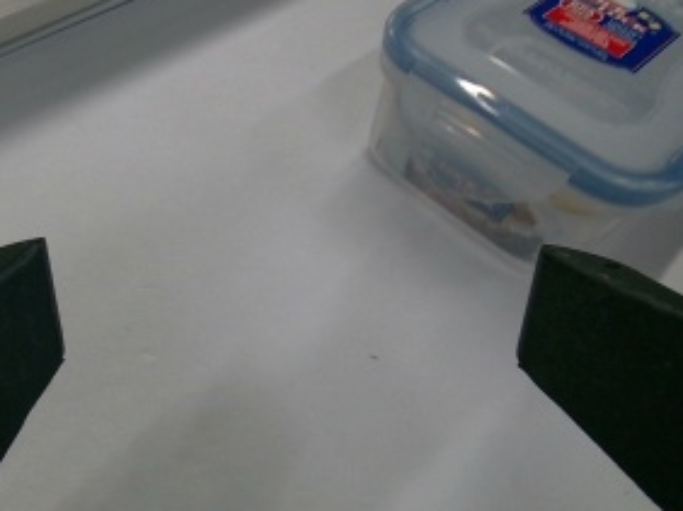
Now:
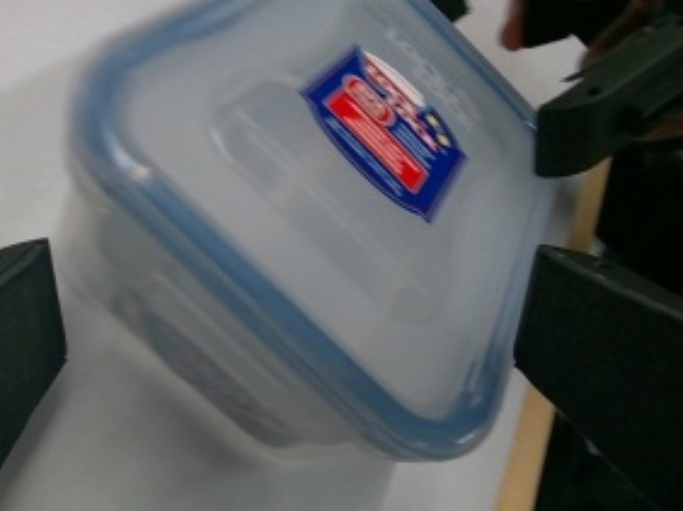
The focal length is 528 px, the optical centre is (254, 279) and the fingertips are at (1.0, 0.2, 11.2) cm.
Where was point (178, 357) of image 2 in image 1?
[451, 187]
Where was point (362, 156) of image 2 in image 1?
[573, 40]
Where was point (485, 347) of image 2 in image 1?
out of view
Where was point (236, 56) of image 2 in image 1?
[478, 0]
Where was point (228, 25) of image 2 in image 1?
out of view
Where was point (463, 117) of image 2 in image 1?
[680, 10]
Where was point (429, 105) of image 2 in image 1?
[641, 6]
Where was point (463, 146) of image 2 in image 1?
[677, 28]
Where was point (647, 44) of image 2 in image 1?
out of view
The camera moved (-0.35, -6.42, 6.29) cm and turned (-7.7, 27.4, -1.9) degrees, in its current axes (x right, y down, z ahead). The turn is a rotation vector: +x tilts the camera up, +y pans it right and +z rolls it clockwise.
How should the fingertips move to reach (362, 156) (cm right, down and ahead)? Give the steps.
Match in image 1: (573, 40)
Lens distortion: small
With the camera's turn undone = (573, 40) rotated by (7.7, -27.4, 1.9) degrees = (306, -1)
Disparity in y = -1 − 156 = -157 px
Pixels from centre = -1 − 279 = -280 px
Depth = (focal length × move down − pixels from centre × move ahead) ÷ disparity = (528 × (-6.42) − (-280) × 6.29) ÷ (-157) = (-3389.76 − (-1761.2)) ÷ (-157) = -1628.56 ÷ (-157) = 10.4 cm
Right of the camera = (x − centre x) × depth ÷ focal length = (362 − 254) × 10.4 ÷ 528 = 2.1 cm
Down from the camera = (y − centre y) × depth ÷ focal length = (156 − 279) × 10.4 ÷ 528 = -2.4 cm
From the fingertips = (right, down, depth) − fingertips = (2.1, -2.4, 10.4) − (1.0, 0.2, 11.2) = (1.1, -2.6, -0.8) cm
Between the fingers? no
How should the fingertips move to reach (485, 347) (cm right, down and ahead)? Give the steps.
Match in image 1: out of view, so can't triangulate
Depth ≈ 9.6 cm
Right of the camera = (x − centre x) × depth ÷ focal length = (485 − 254) × 9.6 ÷ 528 = 4.2 cm
Down from the camera = (y − centre y) × depth ÷ focal length = (347 − 279) × 9.6 ÷ 528 = 1.2 cm
From the fingertips = (right, down, depth) − fingertips = (4.2, 1.2, 9.6) − (1.0, 0.2, 11.2) = (3.2, 1.0, -1.6) cm
Between the fingers? maybe
